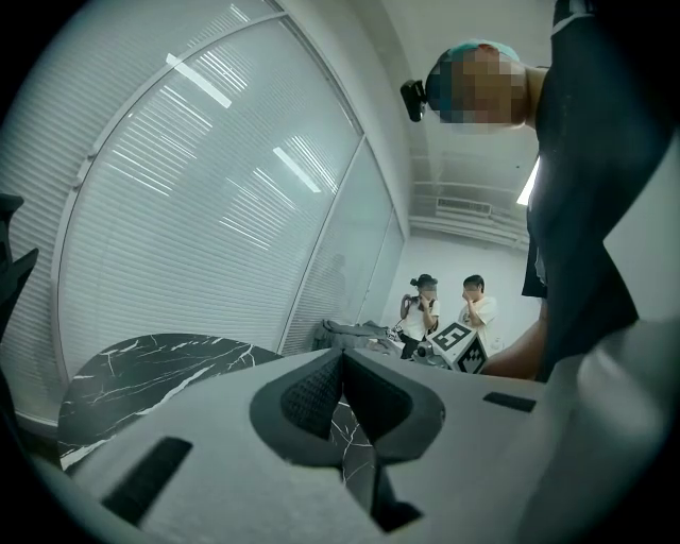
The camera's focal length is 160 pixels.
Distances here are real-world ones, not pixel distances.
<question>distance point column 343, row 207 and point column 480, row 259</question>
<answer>2.80 m</answer>
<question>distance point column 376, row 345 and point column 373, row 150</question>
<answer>1.64 m</answer>
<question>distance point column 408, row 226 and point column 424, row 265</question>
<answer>0.77 m</answer>
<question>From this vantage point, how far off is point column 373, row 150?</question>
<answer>1.23 m</answer>
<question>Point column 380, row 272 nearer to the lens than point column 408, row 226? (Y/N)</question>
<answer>Y</answer>
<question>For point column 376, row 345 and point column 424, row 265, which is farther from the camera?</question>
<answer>point column 424, row 265</answer>
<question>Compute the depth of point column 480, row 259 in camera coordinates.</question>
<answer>2.35 m</answer>
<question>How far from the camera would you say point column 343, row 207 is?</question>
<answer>1.12 m</answer>
